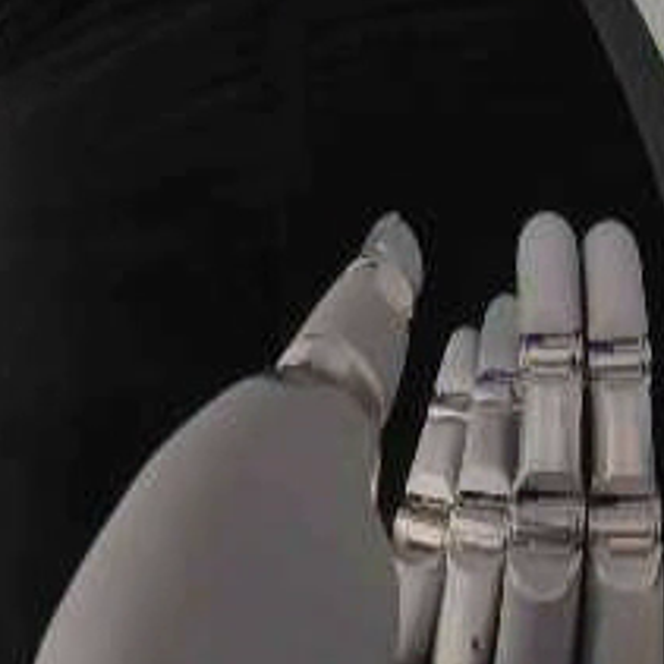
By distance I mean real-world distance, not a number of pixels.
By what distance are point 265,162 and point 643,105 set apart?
26.64 inches

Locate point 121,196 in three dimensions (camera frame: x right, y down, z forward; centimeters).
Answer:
(-46.8, -25.7, 90.0)

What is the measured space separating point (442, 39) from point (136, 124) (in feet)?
2.327

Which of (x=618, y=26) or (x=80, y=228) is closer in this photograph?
(x=618, y=26)

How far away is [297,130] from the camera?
829 mm

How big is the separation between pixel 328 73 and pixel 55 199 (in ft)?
2.327

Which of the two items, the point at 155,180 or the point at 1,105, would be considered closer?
the point at 155,180

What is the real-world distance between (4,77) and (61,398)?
1232 mm

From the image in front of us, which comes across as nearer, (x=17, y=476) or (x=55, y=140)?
(x=17, y=476)

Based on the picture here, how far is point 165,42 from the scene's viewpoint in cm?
105.0

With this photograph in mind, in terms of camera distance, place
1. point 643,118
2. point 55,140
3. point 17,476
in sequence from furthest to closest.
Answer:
point 55,140 > point 17,476 > point 643,118

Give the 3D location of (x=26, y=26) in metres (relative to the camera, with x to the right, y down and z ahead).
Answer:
(-1.115, -0.958, 1.254)

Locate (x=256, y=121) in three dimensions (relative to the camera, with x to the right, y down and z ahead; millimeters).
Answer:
(-155, -354, 865)

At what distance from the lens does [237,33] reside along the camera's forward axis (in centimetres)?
98.2

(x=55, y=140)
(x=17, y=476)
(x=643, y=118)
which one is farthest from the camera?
(x=55, y=140)

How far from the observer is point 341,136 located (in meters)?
0.797

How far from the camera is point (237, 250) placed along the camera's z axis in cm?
77.4

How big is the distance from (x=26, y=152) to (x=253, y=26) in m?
0.720

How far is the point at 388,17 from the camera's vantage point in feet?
2.894

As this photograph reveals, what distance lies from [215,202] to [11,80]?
1180 mm

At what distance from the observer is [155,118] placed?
95.3 centimetres

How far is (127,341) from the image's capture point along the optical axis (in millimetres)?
778

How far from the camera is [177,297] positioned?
0.779m
